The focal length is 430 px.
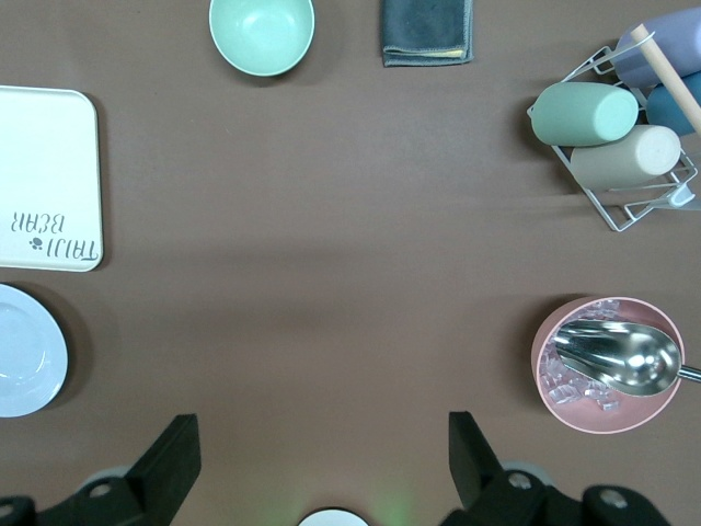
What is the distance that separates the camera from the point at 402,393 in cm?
67.6

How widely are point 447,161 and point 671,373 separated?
1.343ft

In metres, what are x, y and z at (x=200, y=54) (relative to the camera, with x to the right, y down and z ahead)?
(-0.215, -0.298, 0.595)

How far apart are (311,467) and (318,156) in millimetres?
503

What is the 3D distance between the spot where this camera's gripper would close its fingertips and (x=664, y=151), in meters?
0.48

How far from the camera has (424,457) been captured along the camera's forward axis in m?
0.69

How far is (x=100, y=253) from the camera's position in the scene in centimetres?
64.4

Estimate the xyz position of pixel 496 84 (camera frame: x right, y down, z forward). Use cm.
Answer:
(20.1, -25.2, 59.0)

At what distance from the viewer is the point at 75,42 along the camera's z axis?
0.60 meters

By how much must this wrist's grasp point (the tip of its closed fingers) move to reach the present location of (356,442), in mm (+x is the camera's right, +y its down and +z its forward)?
(16, 231, 528)

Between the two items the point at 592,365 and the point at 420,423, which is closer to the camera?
the point at 592,365

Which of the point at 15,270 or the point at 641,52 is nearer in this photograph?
the point at 641,52

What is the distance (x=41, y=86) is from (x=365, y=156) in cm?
48.1

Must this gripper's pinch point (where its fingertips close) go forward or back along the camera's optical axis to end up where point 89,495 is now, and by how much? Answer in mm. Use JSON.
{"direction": "back", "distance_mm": 63}

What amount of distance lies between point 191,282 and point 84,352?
0.720 feet

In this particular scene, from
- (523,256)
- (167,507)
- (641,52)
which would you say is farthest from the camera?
(523,256)

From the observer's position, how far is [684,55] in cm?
44.8

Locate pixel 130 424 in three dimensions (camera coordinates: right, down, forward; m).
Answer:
(-0.370, 0.267, 0.700)

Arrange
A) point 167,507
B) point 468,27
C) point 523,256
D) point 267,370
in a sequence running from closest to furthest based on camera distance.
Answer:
1. point 167,507
2. point 468,27
3. point 523,256
4. point 267,370

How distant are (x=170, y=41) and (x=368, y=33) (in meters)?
0.28

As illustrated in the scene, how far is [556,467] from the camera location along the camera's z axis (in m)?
0.69

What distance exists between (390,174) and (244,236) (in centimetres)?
23.5

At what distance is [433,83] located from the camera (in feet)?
1.94

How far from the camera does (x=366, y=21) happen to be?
0.58 m

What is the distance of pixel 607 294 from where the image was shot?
2.093ft

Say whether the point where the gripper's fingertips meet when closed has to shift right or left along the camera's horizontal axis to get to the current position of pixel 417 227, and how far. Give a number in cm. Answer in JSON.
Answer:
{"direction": "right", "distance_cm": 10.7}

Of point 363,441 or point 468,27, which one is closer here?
point 468,27
